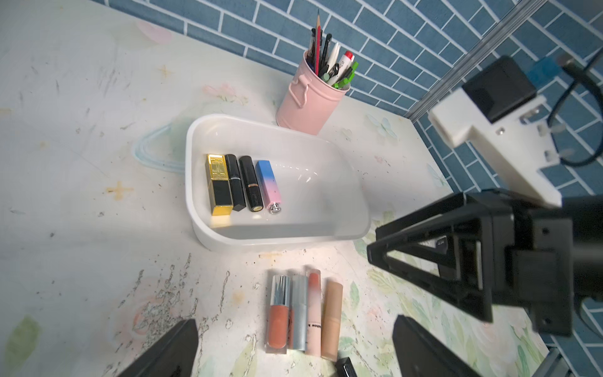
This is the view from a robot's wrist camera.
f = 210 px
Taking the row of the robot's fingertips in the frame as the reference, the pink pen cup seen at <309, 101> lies above it.
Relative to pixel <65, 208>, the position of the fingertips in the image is lower.
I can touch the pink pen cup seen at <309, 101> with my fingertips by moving 2.5 cm to the right, 6.9 cm up and 32.3 cm forward.
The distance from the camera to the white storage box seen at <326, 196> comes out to 37.9 cm.
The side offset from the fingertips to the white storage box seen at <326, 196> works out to 5.8 cm to the right.
